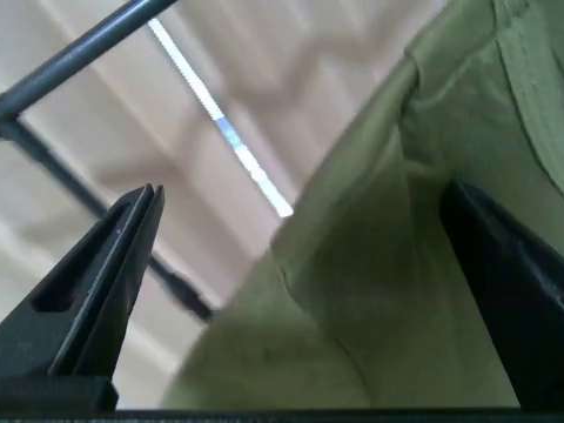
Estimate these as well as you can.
From the camera's point of view, which is nearer: the spot at pixel (532, 290) or the spot at pixel (46, 81)? spot at pixel (532, 290)
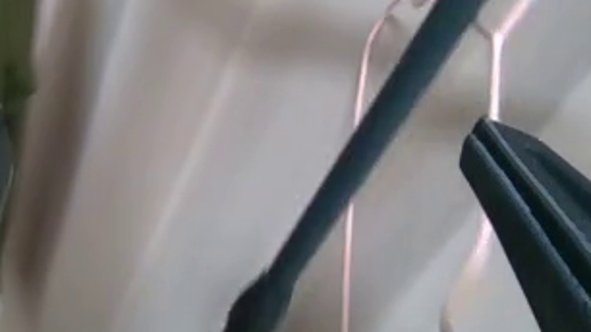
From the camera's point of view, which is nearer: the spot at pixel (80, 188) or the spot at pixel (126, 78)? spot at pixel (126, 78)
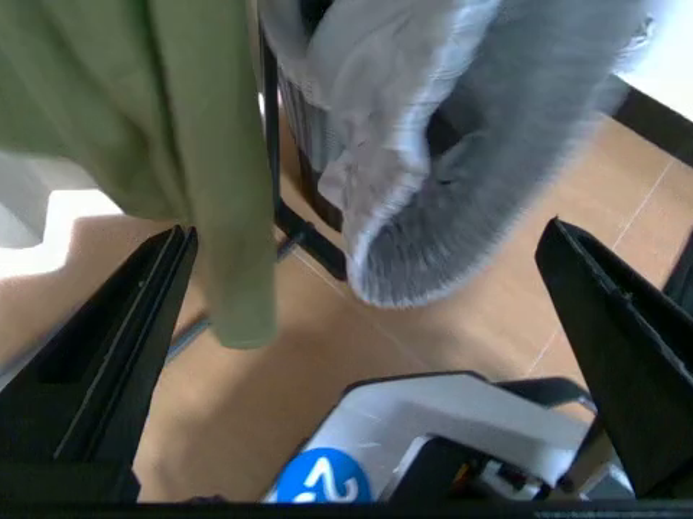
From the camera's point of view, which is nearer: the spot at pixel (100, 415) or the spot at pixel (230, 427)? spot at pixel (100, 415)
